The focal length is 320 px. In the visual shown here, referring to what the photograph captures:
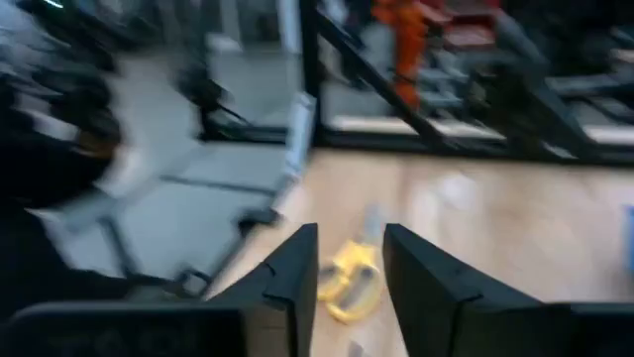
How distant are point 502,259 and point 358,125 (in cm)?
40.4

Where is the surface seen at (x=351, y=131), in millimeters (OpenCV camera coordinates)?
(65, -99, 645)

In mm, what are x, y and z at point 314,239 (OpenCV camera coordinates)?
(-1, 17, 91)

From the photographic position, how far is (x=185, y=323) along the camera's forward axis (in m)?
0.035

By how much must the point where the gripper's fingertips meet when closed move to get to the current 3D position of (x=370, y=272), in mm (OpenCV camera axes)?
(43, 76, 222)

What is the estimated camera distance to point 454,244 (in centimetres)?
36.6

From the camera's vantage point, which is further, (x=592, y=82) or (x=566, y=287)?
(x=566, y=287)

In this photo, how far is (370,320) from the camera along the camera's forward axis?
0.287 meters

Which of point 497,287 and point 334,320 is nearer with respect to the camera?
point 497,287

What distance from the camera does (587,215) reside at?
394mm

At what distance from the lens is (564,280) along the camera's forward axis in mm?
311

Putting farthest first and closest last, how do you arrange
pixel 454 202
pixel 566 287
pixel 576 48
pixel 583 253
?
pixel 454 202
pixel 583 253
pixel 566 287
pixel 576 48

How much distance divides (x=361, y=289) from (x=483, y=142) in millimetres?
379

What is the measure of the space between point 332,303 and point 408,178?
0.884 ft

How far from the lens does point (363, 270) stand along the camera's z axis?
0.334m

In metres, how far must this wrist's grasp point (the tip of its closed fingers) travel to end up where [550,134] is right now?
0.197

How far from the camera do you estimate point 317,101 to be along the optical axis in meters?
0.578

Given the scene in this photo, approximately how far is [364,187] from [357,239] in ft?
0.400

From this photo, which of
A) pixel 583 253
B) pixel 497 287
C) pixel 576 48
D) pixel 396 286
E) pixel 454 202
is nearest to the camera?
pixel 497 287

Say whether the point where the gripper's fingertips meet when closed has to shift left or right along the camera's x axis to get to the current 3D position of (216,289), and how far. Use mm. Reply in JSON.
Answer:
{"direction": "left", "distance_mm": 116}

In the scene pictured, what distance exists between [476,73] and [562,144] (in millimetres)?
79

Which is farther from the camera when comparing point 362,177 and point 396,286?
point 362,177

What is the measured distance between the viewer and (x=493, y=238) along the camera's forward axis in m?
0.370

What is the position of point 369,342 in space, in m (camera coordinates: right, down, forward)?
(0.042, 0.135, 0.268)

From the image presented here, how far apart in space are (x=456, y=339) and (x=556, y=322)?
26 mm

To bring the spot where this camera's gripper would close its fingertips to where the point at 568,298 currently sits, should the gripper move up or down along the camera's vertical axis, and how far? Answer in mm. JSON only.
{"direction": "down", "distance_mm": 90}

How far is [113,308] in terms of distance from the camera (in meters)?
0.035
